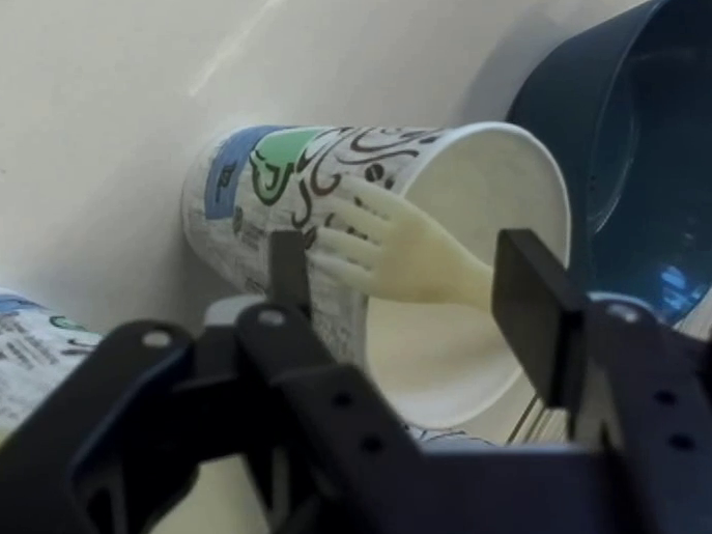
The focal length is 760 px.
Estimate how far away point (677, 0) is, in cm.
35.5
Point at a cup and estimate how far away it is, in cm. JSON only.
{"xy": [265, 191], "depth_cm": 22.5}
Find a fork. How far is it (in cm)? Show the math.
Pixel: (426, 263)
Opposite edges: (391, 299), (430, 216)
Apparent size = √((430 - 391)² + (299 - 216)²) = 92 px
Physical size ≈ 2.2 cm
Distance from the camera = focal length × physical size / apparent size = 760 × 2.2 / 92 = 18.2 cm
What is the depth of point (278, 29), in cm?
29.4
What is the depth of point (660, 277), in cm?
42.0
